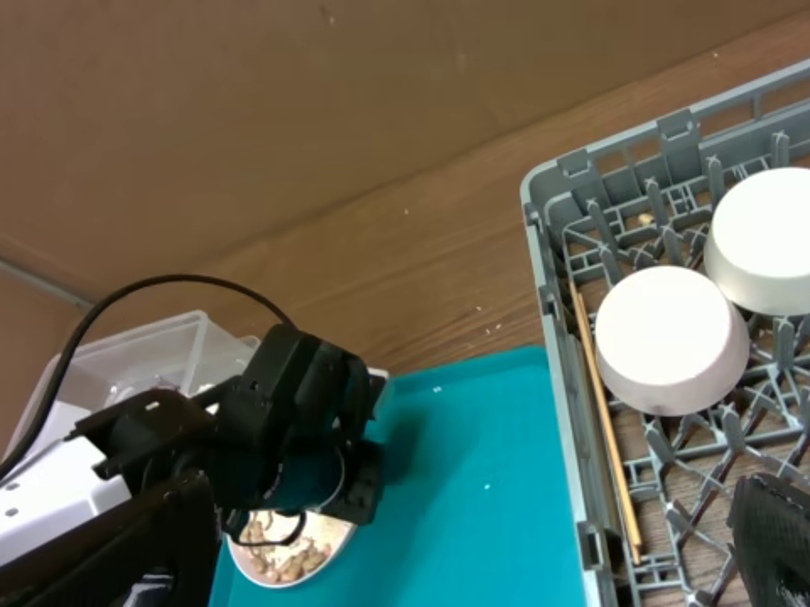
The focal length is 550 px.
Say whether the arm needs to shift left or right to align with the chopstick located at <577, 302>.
Right
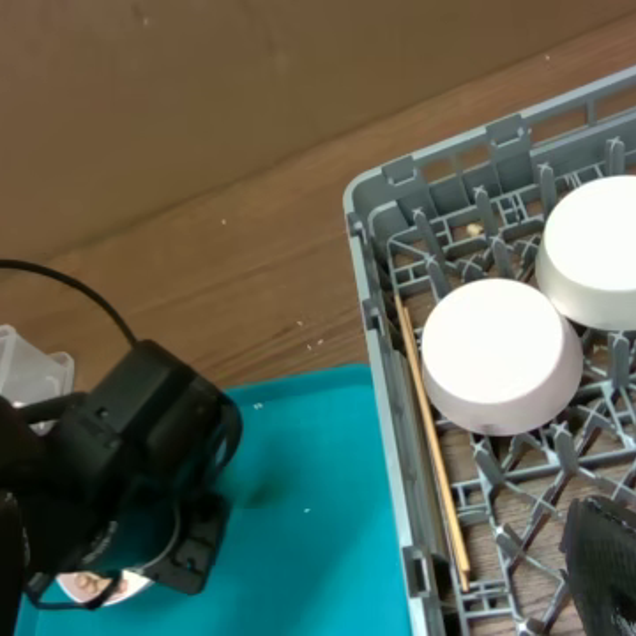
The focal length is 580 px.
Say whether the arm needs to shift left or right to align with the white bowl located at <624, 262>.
Right
